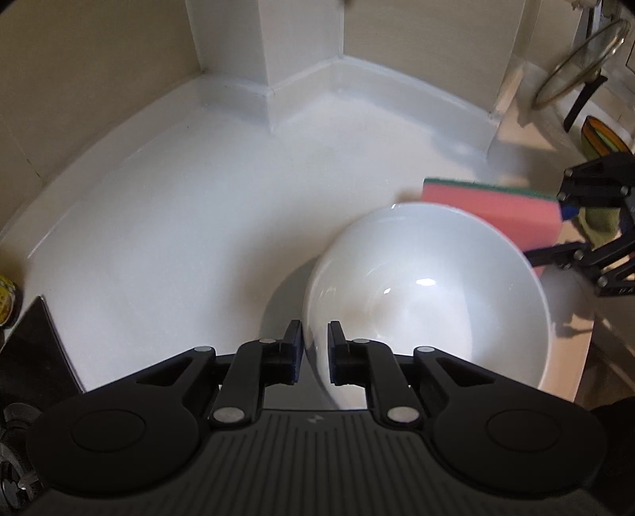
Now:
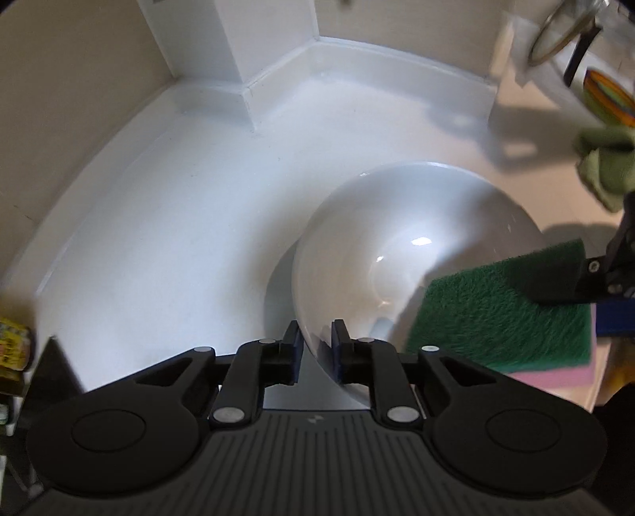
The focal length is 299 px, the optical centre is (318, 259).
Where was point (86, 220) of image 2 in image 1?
[93, 190]
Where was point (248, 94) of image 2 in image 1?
[271, 97]
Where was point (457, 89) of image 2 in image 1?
[462, 121]
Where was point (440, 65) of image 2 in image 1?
[450, 97]
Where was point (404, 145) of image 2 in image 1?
[407, 165]
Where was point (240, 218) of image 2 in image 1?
[249, 208]
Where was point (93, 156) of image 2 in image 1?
[112, 129]
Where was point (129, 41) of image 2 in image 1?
[167, 26]
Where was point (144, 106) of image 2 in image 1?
[168, 91]
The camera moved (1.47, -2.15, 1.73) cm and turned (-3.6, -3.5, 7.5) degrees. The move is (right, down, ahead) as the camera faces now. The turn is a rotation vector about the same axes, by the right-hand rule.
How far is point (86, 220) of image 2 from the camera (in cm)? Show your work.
Match in image 1: (93, 190)
Lens distortion: too large to triangulate
Estimated depth ≈ 31.2 cm
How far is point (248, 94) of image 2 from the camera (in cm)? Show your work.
Match in image 1: (271, 97)
Lens distortion: too large to triangulate
Estimated depth ≈ 29.3 cm
